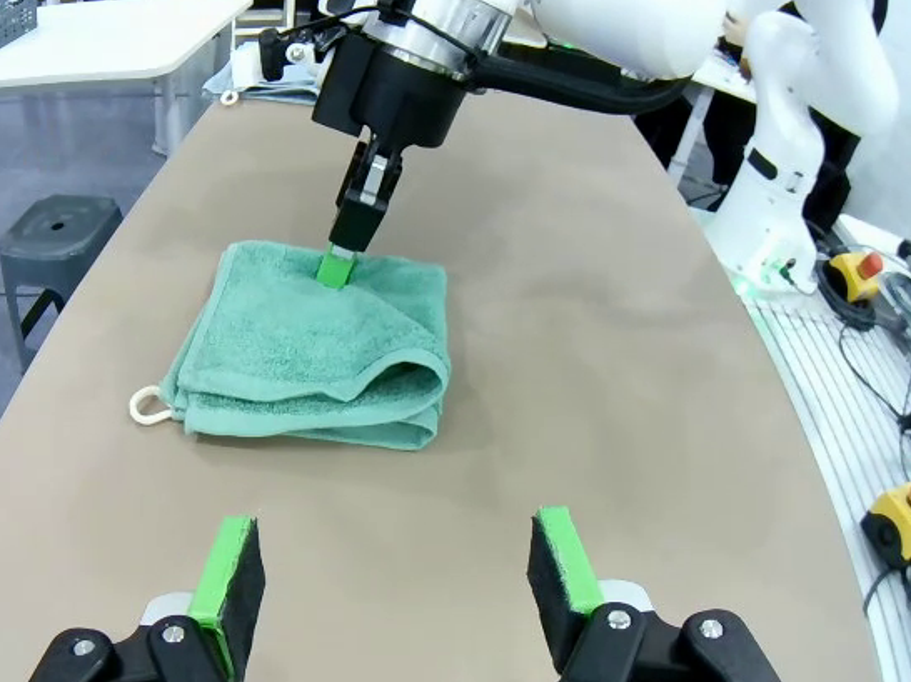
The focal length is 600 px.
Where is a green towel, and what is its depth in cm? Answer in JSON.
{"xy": [287, 354], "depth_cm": 38.7}
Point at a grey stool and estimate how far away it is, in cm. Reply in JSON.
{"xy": [57, 237], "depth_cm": 122.2}
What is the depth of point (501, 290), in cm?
49.2
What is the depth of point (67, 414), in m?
0.353
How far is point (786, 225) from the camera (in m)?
0.749
